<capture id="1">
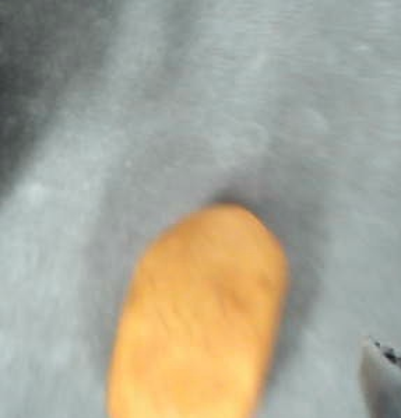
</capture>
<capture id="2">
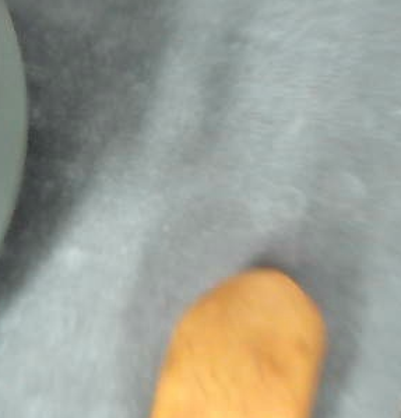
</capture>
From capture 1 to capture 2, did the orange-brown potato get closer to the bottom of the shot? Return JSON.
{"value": "yes"}
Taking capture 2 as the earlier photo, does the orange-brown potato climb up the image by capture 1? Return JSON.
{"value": "yes"}
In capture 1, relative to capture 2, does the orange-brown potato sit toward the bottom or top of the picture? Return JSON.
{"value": "top"}
